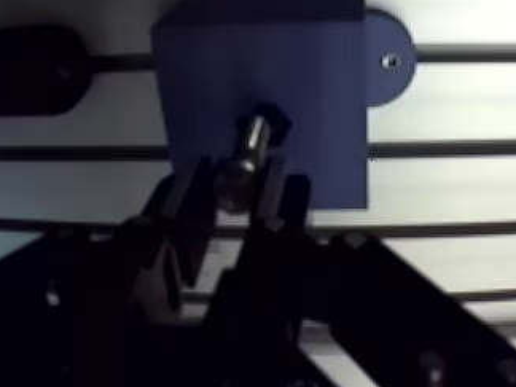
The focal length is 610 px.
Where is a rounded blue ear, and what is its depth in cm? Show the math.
Location: (389, 42)
Endpoints: (389, 15), (392, 100)
Size in the image = sqrt((392 - 389)**2 + (100 - 15)**2) = 85 px
Real size ~ 3.8 cm
Distance from the camera = focal length * real size / size in the image = 610 * 3.8 / 85 = 27.3 cm
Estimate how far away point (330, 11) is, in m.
0.212
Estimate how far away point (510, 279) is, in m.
0.335
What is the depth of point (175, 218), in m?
0.141
